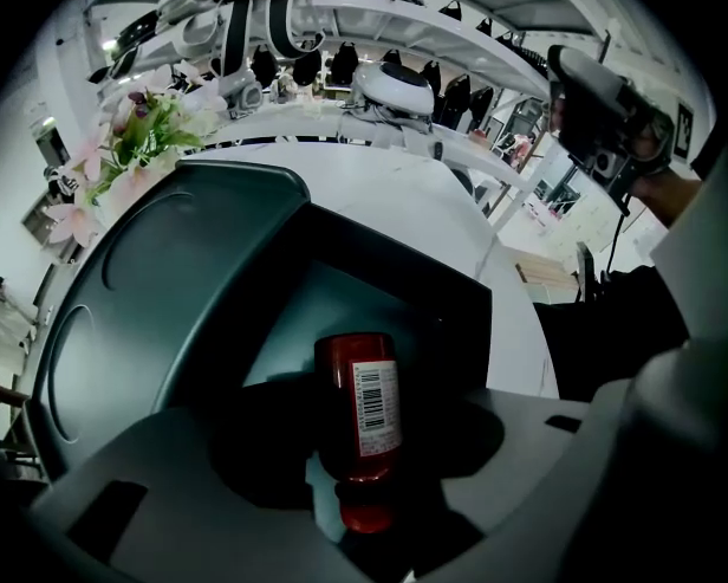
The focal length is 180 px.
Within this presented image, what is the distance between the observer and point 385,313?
14.1 centimetres

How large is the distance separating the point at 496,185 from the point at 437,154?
1092 mm

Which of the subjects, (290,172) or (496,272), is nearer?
(290,172)

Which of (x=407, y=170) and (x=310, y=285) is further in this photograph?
(x=407, y=170)

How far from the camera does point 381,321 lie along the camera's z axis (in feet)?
0.450

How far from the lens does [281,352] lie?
11.3 centimetres

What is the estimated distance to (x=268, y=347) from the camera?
0.112 meters

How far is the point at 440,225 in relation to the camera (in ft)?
0.698

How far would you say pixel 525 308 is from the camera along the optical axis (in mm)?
180

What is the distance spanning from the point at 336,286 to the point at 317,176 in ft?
0.603

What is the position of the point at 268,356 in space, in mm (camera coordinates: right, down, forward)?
(-65, 45, 110)

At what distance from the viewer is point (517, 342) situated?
156 mm

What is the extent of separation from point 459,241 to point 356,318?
0.547 ft

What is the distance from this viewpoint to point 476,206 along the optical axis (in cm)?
26.0

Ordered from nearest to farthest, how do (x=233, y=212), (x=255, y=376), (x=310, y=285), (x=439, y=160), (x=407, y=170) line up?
(x=233, y=212)
(x=255, y=376)
(x=310, y=285)
(x=407, y=170)
(x=439, y=160)

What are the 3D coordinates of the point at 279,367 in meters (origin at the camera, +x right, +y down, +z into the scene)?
(-0.057, 0.051, 0.108)

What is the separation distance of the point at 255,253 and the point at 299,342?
0.070 m

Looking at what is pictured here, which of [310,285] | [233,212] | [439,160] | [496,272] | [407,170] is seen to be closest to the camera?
[233,212]

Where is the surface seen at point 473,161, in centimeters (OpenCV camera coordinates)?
(41.5, -48.8, 52.1)

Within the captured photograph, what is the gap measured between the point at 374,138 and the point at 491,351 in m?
0.642

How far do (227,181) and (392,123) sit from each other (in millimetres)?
657

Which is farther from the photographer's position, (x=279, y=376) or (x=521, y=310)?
(x=521, y=310)

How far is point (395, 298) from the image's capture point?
14.8 centimetres
